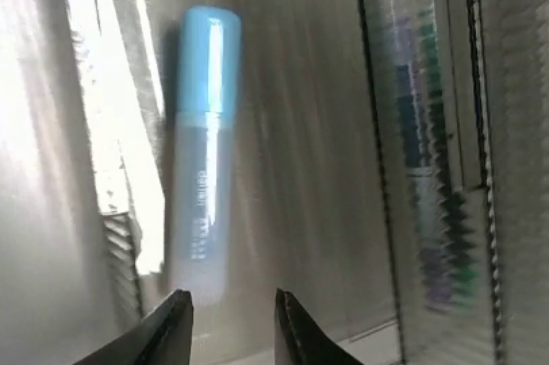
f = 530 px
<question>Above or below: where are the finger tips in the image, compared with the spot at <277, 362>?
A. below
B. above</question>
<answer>B.</answer>
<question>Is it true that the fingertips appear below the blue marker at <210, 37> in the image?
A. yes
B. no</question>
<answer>A.</answer>
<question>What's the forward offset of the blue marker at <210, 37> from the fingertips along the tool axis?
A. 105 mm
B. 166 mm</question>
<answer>A.</answer>
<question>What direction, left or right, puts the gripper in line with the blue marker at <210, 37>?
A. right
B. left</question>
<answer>B.</answer>
